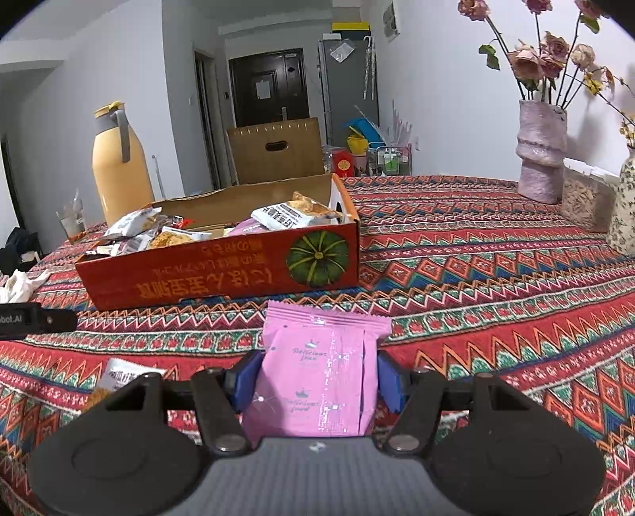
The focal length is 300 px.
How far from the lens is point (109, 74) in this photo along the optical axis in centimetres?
179.3

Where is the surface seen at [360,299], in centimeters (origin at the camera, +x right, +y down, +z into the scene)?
(3.9, 1.2, 27.7)

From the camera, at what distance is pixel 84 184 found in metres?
2.390

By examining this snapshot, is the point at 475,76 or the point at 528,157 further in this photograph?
the point at 475,76

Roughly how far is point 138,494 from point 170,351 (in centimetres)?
22.4

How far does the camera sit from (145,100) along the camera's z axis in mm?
2040

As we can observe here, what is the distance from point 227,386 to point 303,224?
20.5 centimetres

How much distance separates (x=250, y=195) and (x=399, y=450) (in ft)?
1.502

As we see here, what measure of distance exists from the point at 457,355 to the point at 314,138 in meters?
1.178

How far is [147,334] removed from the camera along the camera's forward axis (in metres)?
0.256

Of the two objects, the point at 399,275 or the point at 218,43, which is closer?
the point at 399,275

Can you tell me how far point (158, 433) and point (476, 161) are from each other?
133.4 centimetres

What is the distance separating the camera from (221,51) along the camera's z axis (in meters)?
3.271

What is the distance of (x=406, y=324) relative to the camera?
0.794ft

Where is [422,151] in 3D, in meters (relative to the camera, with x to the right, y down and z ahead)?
(0.659, -0.861, 1.654)

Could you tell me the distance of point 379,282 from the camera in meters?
0.300

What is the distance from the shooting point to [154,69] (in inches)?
74.07

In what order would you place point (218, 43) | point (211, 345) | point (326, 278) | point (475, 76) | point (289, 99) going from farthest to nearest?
point (289, 99) → point (218, 43) → point (475, 76) → point (326, 278) → point (211, 345)

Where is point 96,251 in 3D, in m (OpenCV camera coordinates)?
(-0.266, -0.043, 0.280)

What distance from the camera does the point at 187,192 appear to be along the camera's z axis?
2.672 metres

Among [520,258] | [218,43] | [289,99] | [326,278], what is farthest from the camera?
[289,99]

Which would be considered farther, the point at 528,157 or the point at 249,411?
the point at 528,157

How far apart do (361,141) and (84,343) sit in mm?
2645
